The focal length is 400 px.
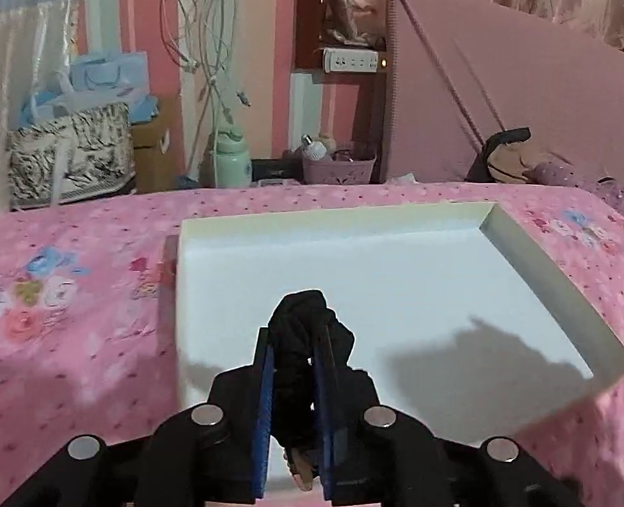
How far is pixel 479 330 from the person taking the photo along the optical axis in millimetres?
303

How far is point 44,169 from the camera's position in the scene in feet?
1.782

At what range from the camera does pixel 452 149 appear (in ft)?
3.440

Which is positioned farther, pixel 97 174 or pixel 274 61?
pixel 274 61

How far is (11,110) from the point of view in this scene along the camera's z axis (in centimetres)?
50.6

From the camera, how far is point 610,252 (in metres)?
0.405

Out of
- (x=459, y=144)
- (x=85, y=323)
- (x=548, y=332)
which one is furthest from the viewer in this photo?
(x=459, y=144)

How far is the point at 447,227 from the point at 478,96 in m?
0.788

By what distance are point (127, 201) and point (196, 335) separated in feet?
0.677

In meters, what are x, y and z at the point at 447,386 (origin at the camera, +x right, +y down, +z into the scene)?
(0.096, 0.093, 0.258)

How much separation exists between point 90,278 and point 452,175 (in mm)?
1020

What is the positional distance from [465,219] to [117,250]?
352mm

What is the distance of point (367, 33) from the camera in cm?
96.0

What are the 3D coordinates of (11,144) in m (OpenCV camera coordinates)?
(-0.494, -0.178, 0.501)

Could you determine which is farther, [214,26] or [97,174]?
[214,26]

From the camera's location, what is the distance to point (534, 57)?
98.3 cm

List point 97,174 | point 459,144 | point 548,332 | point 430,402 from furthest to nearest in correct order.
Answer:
point 459,144
point 97,174
point 548,332
point 430,402

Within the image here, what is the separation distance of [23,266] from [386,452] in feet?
1.168

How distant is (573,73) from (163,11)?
1.278 m

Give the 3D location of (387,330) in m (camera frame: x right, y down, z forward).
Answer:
(0.058, 0.059, 0.298)

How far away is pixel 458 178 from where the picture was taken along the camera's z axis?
1.103 metres

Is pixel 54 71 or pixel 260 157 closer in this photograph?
pixel 54 71

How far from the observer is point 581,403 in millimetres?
243
